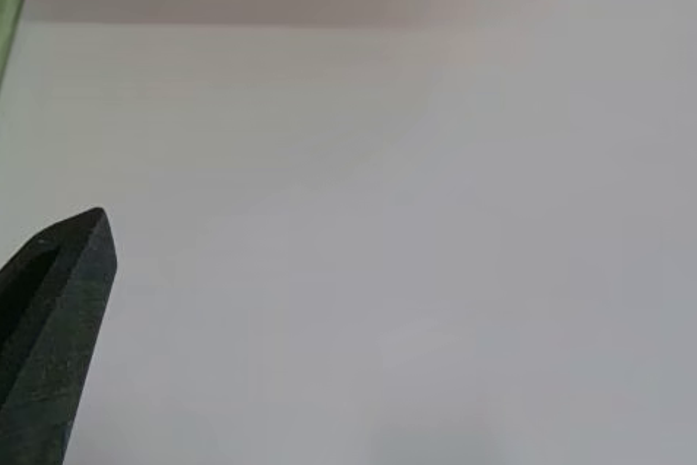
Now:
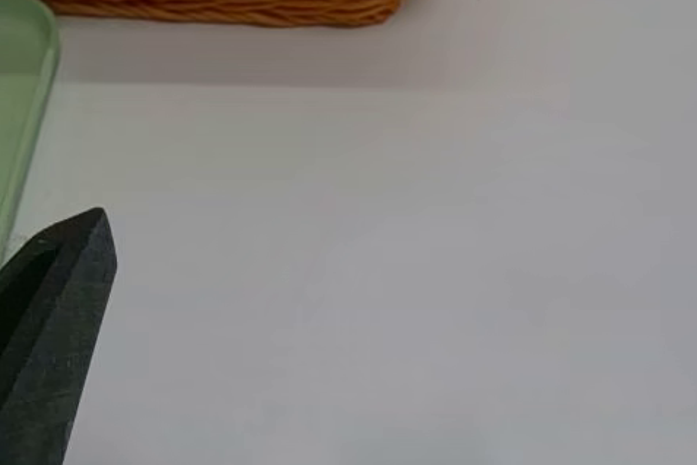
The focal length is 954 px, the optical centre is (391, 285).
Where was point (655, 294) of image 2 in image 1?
[658, 245]
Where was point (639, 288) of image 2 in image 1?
[641, 239]
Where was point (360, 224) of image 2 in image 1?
[346, 172]
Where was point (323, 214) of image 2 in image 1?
[307, 161]
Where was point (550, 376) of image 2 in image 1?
[547, 332]
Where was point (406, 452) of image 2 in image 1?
[396, 413]
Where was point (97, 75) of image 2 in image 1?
[65, 14]
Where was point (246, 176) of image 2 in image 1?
[224, 121]
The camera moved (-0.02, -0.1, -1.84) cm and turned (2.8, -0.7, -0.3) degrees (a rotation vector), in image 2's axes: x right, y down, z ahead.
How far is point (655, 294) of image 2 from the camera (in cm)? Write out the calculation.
Same point in image 1: (658, 245)
Lens distortion: small
Without the rotation = (658, 245) rotated by (-2.8, 0.7, 0.3) degrees = (670, 293)
Shift in x = 670 - 655 = 15 px
Pixels from centre = 670 - 391 = 279 px
Depth = (focal length * move right - pixels from centre * move ahead) / shift = (954 * (-0.02) - 279 * (-1.84)) / 15 = (-19.08 - (-513.36)) / 15 = 494.28 / 15 = 33.0 cm
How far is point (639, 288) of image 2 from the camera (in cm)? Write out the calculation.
Same point in image 1: (641, 239)
Lens distortion: small
Without the rotation = (641, 239) rotated by (-2.8, 0.7, 0.3) degrees = (653, 287)
Shift in x = 653 - 639 = 14 px
Pixels from centre = 653 - 391 = 262 px
Depth = (focal length * move right - pixels from centre * move ahead) / shift = (954 * (-0.02) - 262 * (-1.84)) / 14 = (-19.08 - (-482.08)) / 14 = 463 / 14 = 33.1 cm
